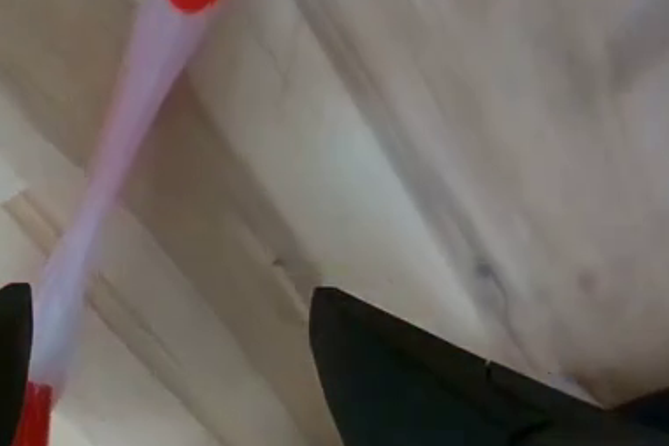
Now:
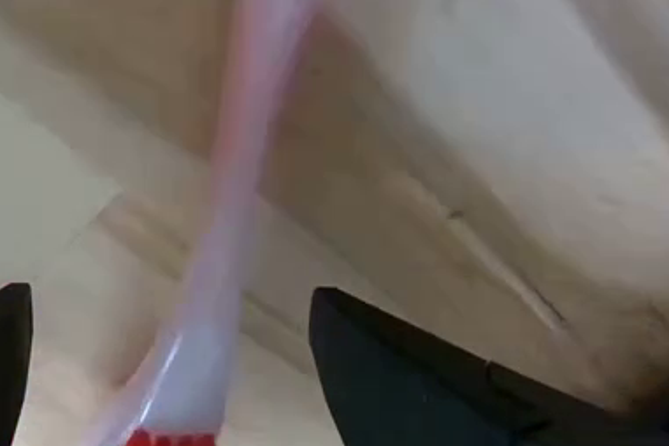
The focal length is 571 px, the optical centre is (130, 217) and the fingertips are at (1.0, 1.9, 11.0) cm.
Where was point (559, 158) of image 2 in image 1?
[355, 236]
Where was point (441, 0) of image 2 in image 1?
[273, 99]
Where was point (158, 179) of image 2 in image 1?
[53, 182]
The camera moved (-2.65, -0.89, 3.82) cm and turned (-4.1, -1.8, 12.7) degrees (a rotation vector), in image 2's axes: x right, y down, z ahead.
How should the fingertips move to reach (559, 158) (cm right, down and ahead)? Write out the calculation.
In image 1: (355, 236)
Lens distortion: small
With the camera's turn undone = (355, 236) rotated by (4.1, 1.8, -12.7) degrees = (371, 143)
Parallax in x = 371 − 559 = -188 px
Pixels from centre = 371 − 130 = 241 px
Depth = (focal length × move right − pixels from centre × move ahead) ÷ parallax = (571 × (-2.65) − 241 × 3.82) ÷ (-188) = (-1513.15 − 920.62) ÷ (-188) = -2433.77 ÷ (-188) = 12.9 cm
Right of the camera = (x − centre x) × depth ÷ focal length = (559 − 130) × 12.9 ÷ 571 = 9.7 cm
Down from the camera = (y − centre y) × depth ÷ focal length = (158 − 217) × 12.9 ÷ 571 = -1.3 cm
From the fingertips = (right, down, depth) − fingertips = (9.7, -1.3, 12.9) − (1.0, 1.9, 11.0) = (8.7, -3.2, 1.9) cm
Is that point where the fingertips would close? no
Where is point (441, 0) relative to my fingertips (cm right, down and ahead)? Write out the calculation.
In image 1: (273, 99)
Lens distortion: small
With the camera's turn undone = (273, 99) rotated by (4.1, 1.8, -12.7) degrees = (260, 23)
Parallax in x = 260 − 441 = -181 px
Pixels from centre = 260 − 130 = 130 px
Depth = (focal length × move right − pixels from centre × move ahead) ÷ parallax = (571 × (-2.65) − 130 × 3.82) ÷ (-181) = (-1513.15 − 496.6) ÷ (-181) = -2009.75 ÷ (-181) = 11.1 cm
Right of the camera = (x − centre x) × depth ÷ focal length = (441 − 130) × 11.1 ÷ 571 = 6.0 cm
Down from the camera = (y − centre y) × depth ÷ focal length = (0 − 217) × 11.1 ÷ 571 = -4.2 cm
From the fingertips = (right, down, depth) − fingertips = (6.0, -4.2, 11.1) − (1.0, 1.9, 11.0) = (5.0, -6.1, 0.1) cm
Is that point where the fingertips would close? no
